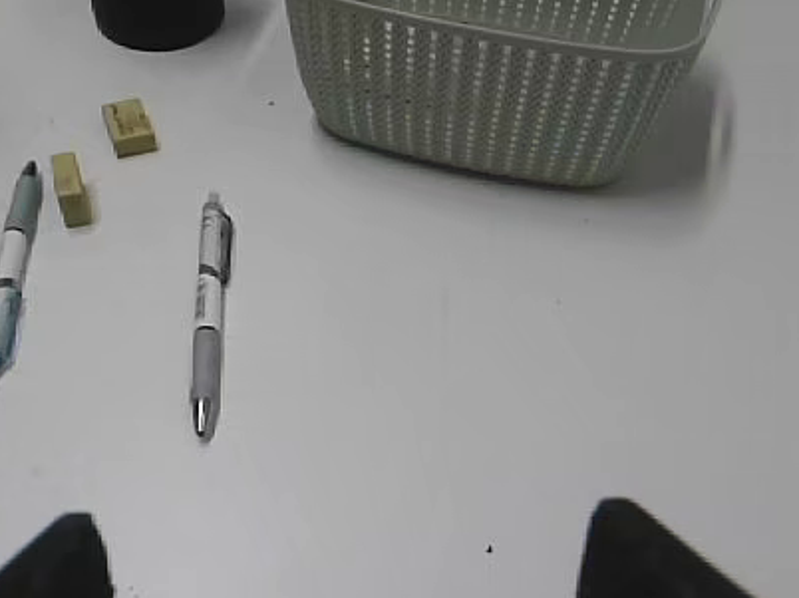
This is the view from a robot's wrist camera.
**Question:** If a perception system reported the pen at [0, 320]'s side relative to the gripper in the camera view without error, which side would it report, right or left?
**Answer:** left

**Question:** After a horizontal flip (left swapped with right), which half of the image would the pen at [0, 320] be in, right or left?
**Answer:** right

**Question:** Is more or less of the basket at [525, 56] found on the photo's left half than on its right half?
**Answer:** less

**Question:** Does the basket at [525, 56] appear somewhere other than left of the photo's centre?
**Answer:** yes

